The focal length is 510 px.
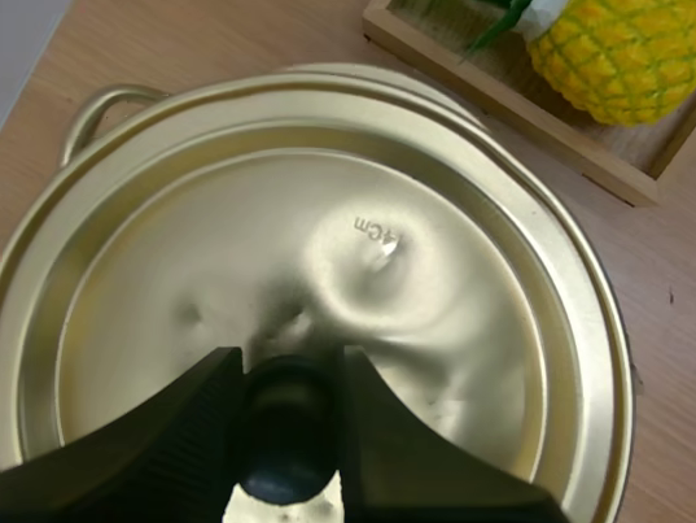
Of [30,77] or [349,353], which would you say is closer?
[349,353]

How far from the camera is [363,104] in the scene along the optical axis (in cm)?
12.5

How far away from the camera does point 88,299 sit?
5.44 inches

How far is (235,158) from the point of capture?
133mm

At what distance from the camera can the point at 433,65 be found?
0.749ft

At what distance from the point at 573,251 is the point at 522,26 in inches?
4.62

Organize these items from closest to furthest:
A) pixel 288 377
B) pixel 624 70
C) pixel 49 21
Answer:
pixel 288 377, pixel 624 70, pixel 49 21

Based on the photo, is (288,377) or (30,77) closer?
(288,377)

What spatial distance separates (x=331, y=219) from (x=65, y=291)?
0.245ft

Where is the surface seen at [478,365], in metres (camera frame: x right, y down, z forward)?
(0.036, 0.028, 0.139)

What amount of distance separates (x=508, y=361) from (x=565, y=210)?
0.043 metres

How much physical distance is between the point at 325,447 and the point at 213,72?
212 millimetres

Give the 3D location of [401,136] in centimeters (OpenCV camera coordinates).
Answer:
(1.3, -3.2, 12.7)

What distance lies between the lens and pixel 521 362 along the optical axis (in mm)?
138

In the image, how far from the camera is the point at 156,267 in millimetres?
138

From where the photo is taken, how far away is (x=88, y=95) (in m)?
0.265

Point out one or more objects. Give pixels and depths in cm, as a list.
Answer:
- black knob (285, 450): 11.1 cm

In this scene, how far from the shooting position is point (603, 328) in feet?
0.421
